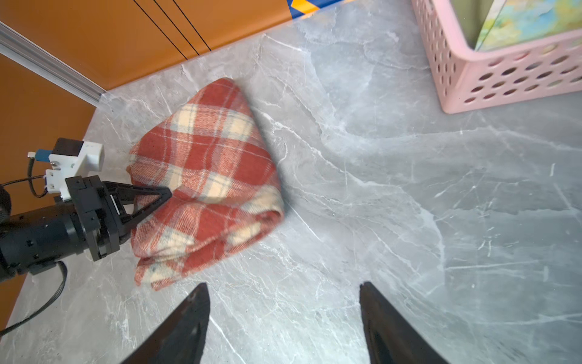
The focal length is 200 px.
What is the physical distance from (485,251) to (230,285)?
26.0 centimetres

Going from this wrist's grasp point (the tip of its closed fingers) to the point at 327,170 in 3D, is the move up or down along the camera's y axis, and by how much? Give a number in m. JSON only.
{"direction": "up", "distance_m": 0.057}

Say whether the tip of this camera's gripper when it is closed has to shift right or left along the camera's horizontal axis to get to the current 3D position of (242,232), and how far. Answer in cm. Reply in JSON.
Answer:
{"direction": "left", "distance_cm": 4.8}

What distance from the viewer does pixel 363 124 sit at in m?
0.256

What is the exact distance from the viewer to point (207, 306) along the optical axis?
0.306 ft

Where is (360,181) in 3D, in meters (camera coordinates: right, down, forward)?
(0.088, 0.006, 0.234)

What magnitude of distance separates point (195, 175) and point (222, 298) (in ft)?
0.510

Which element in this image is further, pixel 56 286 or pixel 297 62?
pixel 56 286

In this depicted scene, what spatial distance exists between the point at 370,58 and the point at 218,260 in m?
0.323

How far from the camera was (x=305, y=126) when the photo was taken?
0.287 metres

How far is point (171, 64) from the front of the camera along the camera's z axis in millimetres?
519

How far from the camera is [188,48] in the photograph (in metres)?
0.477

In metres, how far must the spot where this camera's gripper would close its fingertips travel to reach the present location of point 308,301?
0.143

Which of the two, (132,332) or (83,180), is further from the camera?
(132,332)

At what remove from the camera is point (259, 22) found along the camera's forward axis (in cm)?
41.7

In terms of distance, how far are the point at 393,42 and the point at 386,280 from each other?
0.282 m

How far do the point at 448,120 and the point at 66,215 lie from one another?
0.423 metres

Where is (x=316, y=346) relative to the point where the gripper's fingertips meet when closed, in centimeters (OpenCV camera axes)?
(3.2, 10.5, 10.5)

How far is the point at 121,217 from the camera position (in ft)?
0.809

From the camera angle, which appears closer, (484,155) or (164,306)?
(484,155)

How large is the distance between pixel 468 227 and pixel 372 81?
19.0 cm

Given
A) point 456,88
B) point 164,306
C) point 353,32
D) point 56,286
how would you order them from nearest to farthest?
point 456,88 → point 164,306 → point 353,32 → point 56,286

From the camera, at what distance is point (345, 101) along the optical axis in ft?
0.907

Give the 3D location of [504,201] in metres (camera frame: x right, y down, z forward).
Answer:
(0.197, 0.021, 0.182)

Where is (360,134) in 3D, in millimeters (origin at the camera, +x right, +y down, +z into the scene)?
(95, -49, 253)

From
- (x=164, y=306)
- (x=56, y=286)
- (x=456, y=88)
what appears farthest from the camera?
(x=56, y=286)

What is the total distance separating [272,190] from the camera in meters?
0.246
